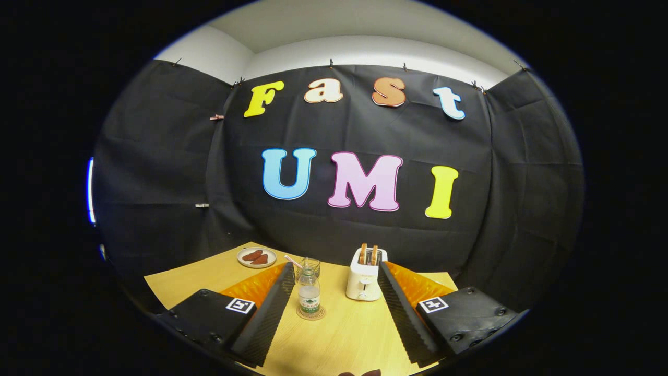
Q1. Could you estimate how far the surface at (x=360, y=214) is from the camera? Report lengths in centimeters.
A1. Approximately 78 centimeters.

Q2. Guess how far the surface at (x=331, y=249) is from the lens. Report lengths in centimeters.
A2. Roughly 82 centimeters.

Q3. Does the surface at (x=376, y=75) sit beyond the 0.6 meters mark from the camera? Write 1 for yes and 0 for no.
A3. 1

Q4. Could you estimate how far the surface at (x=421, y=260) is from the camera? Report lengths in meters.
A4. Roughly 0.73 meters from the viewpoint.

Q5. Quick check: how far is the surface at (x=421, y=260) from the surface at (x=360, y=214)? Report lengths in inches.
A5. About 17 inches apart.

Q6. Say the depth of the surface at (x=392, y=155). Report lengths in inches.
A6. The depth is 30 inches.

